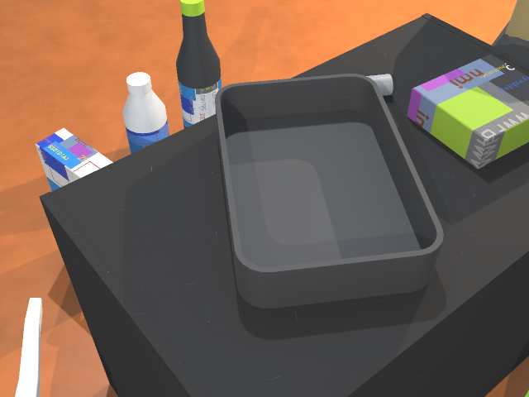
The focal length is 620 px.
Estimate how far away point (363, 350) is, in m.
0.37
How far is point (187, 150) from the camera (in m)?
0.50
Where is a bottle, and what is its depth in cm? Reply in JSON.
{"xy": [197, 65], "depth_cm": 82.2}
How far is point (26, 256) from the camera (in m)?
0.79
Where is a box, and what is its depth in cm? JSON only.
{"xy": [475, 109], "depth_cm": 48.5}
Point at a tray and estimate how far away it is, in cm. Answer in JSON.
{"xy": [321, 193], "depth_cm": 46.0}
